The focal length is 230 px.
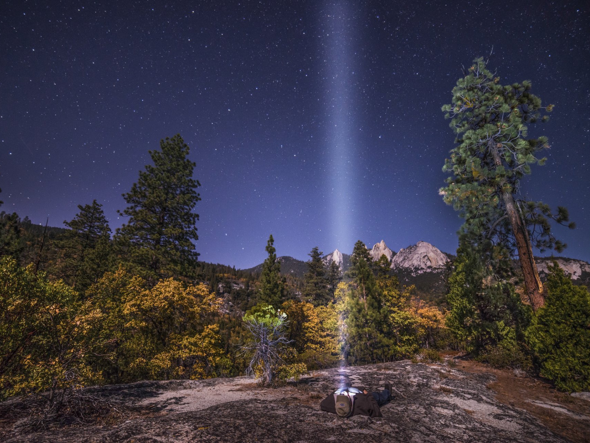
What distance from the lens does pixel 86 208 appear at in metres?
27.8

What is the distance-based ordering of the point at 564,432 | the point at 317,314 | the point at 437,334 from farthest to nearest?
the point at 437,334 → the point at 317,314 → the point at 564,432

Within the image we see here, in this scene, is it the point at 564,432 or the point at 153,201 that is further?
the point at 153,201

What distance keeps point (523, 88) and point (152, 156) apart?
2431 cm

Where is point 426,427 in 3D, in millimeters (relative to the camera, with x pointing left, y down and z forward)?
(-2872, 4576, 5396)

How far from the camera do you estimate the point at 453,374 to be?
34.8 ft

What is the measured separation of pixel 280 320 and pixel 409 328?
62.3ft

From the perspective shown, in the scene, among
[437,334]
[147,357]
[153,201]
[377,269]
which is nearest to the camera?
[147,357]

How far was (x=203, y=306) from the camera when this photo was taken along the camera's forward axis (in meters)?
13.5

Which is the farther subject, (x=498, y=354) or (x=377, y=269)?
(x=377, y=269)

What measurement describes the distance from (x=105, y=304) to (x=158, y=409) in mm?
6015

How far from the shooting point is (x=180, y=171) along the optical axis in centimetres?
2029

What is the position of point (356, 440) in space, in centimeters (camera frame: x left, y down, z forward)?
(-112, 409, 445)

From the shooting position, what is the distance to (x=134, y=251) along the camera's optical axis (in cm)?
1704

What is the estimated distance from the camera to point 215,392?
26.6 ft

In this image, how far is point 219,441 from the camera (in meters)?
3.92

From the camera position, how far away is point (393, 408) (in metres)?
6.51

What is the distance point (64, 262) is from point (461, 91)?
123 feet

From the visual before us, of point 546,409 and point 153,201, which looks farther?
point 153,201

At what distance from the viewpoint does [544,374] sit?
9.19 metres

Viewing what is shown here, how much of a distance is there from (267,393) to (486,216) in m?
12.6

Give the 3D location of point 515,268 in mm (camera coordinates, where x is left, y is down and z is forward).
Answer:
(-11258, 2453, 12849)

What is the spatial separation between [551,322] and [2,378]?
15.2m
